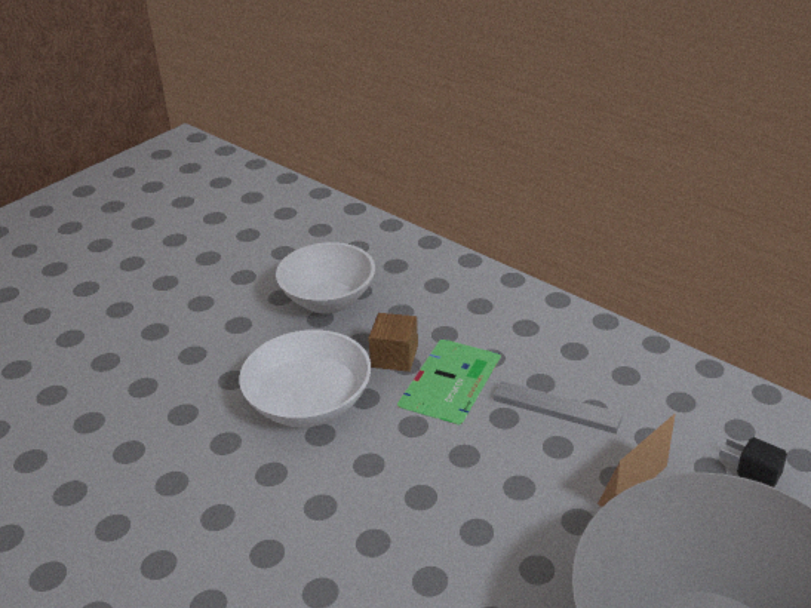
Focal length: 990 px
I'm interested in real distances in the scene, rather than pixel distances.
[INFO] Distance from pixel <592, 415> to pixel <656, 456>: 7.0 cm
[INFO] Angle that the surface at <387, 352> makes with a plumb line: 0 degrees
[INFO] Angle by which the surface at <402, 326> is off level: 1 degree
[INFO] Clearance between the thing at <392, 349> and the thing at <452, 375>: 0.6 cm
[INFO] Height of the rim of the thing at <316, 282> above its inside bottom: 2.8 cm
